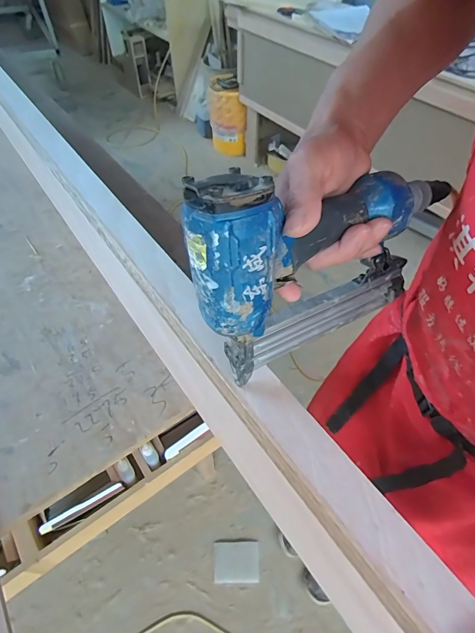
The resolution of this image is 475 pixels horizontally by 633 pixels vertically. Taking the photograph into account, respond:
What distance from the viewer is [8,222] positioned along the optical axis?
0.71 m

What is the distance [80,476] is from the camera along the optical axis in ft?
1.40

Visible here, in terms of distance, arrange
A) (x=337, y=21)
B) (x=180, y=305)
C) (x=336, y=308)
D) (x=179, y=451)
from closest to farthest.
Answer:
(x=336, y=308) → (x=180, y=305) → (x=179, y=451) → (x=337, y=21)

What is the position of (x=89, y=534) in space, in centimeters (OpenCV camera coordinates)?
(-23.7, 34.9, 59.6)

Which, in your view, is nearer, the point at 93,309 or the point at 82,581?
the point at 93,309

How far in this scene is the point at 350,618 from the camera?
0.33m

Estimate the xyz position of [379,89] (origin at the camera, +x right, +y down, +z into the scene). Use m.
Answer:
(0.117, -0.188, 0.308)

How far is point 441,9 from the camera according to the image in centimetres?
31.2

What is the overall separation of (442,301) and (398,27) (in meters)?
0.23

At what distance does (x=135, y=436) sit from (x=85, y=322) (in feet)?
0.67

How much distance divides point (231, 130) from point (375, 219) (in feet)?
7.68

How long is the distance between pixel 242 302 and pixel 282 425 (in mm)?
121

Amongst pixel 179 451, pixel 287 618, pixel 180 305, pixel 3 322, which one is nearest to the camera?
pixel 180 305

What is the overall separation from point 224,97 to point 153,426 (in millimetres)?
2296

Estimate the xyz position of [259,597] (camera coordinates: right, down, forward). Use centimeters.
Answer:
(5.6, 72.8, 96.5)

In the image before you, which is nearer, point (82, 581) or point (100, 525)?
point (100, 525)

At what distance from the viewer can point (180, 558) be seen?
1.03 meters

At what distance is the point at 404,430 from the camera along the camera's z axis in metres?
0.47

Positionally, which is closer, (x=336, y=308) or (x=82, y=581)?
(x=336, y=308)

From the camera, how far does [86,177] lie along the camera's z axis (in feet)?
1.77

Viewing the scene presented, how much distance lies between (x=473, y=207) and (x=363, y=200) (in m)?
0.08

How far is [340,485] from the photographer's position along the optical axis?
281 mm

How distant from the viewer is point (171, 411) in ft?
1.56
